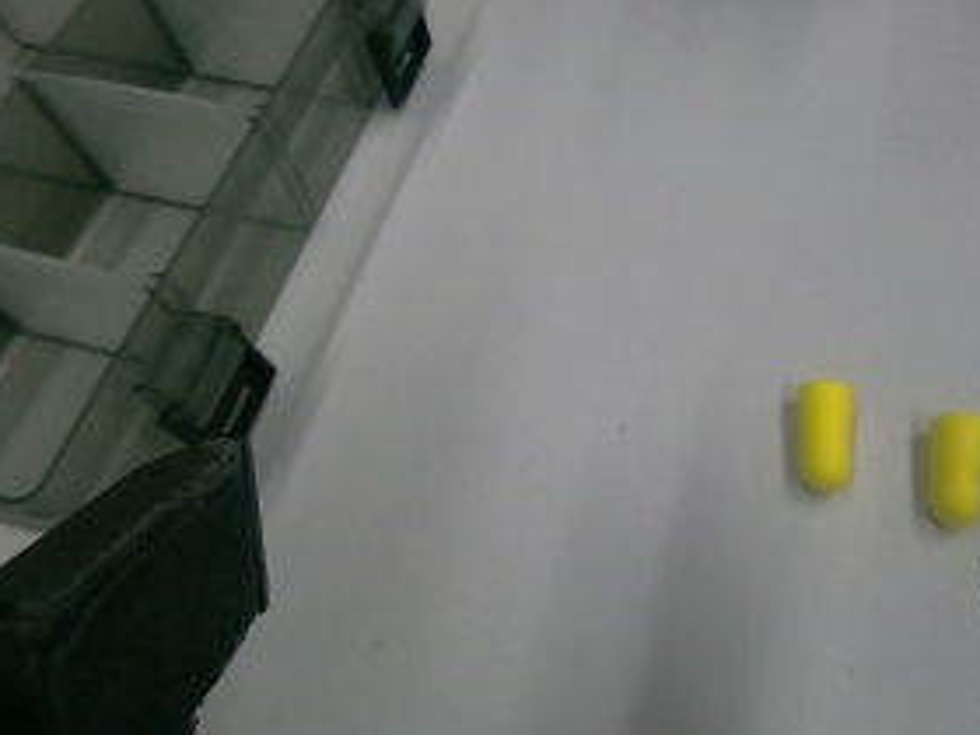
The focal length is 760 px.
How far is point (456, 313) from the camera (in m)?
0.20
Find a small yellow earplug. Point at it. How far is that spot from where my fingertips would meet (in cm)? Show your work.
Where the fingertips would meet: pixel (624, 467), depth ≈ 11.4 cm
Small yellow earplug: pixel (824, 397), depth ≈ 17.3 cm
Forward = object depth - fingertip depth = 17.3 - 11.4 = 5.9 cm
Right of the fingertips ≈ 5.1 cm
Down from the fingertips ≈ -1.2 cm
Distance = √(forward² + right² + down²) = √(5.9² + 5.1² + (-1.2)²) = 7.9 cm
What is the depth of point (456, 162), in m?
0.22
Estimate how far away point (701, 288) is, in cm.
20.1
